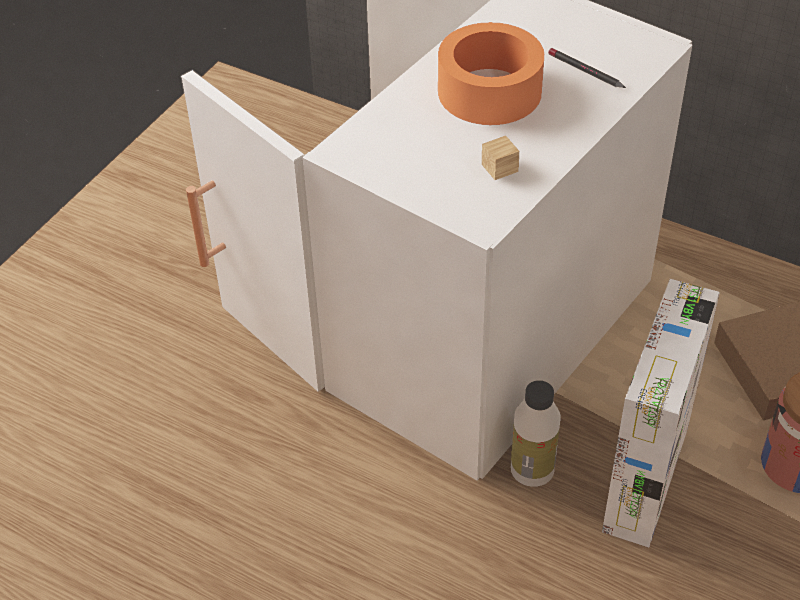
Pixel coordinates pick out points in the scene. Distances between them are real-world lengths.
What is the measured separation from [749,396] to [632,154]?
13.42 inches

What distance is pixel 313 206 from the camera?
52.09 inches

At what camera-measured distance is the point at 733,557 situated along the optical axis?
1.39 metres

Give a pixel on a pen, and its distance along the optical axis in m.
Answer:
(585, 68), 1.358 m

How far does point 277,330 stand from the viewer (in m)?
1.54

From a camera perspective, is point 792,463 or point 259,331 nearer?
point 792,463

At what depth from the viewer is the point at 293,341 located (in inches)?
59.93

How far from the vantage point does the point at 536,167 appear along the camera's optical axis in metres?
1.27

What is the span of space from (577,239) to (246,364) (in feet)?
1.48

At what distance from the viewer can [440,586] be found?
4.496 feet

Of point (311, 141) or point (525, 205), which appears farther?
point (311, 141)

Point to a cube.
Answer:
[500, 157]

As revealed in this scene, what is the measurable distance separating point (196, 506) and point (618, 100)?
2.073 ft

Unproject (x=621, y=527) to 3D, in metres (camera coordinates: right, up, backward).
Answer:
(0.236, -0.242, -1.390)

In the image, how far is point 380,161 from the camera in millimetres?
1276

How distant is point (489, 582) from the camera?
137.2 cm

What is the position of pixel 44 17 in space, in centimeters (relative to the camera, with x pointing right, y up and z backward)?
(-89.5, 71.1, -329.0)

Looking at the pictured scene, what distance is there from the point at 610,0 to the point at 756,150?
30.8 cm

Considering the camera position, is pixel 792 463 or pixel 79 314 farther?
pixel 79 314
